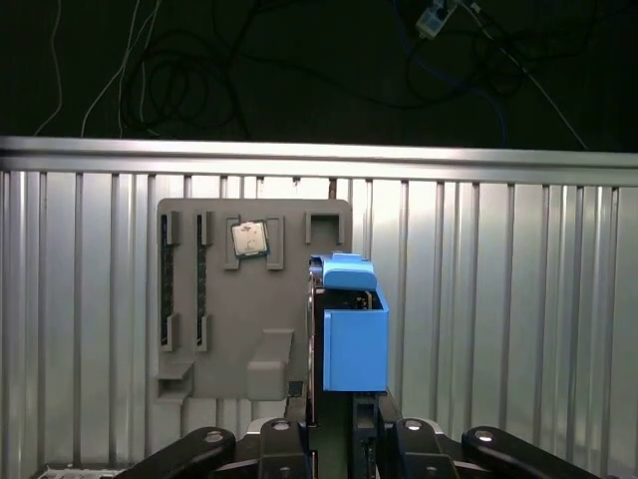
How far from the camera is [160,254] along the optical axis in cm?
39.8

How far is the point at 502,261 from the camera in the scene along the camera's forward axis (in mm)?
440

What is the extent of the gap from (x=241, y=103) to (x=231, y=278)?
962 mm

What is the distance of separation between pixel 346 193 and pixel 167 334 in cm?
24.0

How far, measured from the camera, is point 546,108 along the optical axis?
49.47 inches

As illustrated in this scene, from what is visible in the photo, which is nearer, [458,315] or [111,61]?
[458,315]

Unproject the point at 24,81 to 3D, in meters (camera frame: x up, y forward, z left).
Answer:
(0.521, 1.242, 0.938)

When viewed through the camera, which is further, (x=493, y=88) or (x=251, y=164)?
(x=493, y=88)

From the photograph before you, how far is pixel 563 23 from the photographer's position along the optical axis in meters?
1.245

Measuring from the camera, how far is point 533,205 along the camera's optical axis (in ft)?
1.437

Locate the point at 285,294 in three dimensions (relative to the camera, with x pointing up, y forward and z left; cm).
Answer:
(-5.4, 42.7, 3.6)

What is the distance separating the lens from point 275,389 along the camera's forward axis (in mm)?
290

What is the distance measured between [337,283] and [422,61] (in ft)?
4.298

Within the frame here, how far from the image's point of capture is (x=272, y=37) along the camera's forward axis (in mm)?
1236

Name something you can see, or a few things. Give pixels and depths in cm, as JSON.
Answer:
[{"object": "ribbed metal tabletop", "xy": [498, 300], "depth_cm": 44.0}]

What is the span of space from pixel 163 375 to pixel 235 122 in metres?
1.003

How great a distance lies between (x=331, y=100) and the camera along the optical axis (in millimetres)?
1246

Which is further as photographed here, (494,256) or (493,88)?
(493,88)
